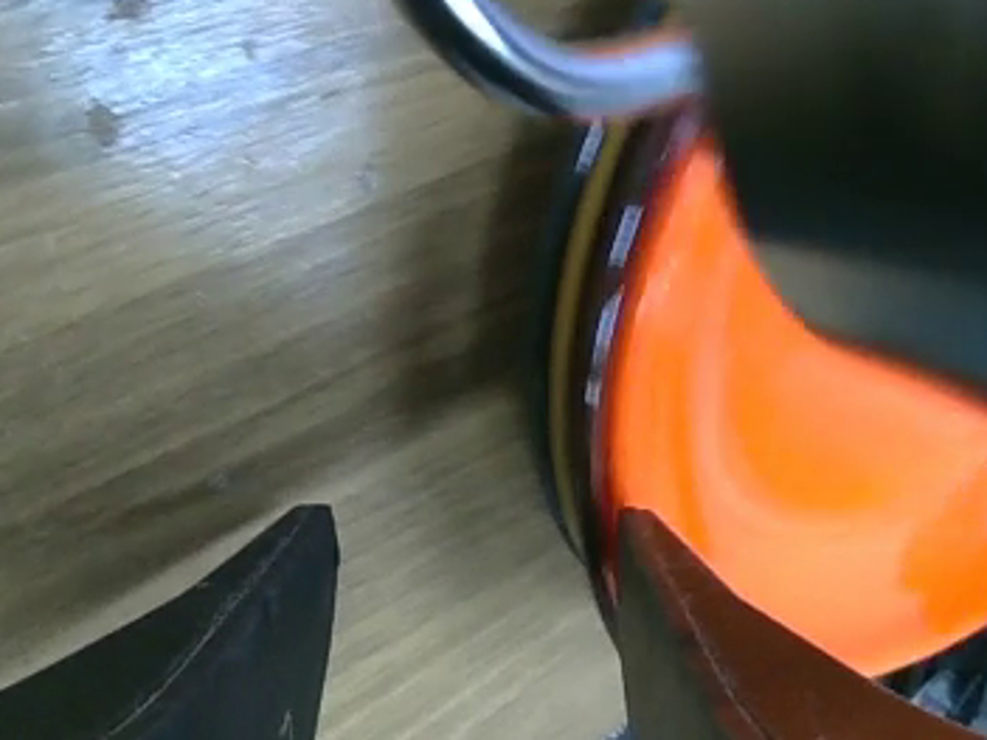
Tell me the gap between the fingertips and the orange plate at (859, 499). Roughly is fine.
0.09 m.
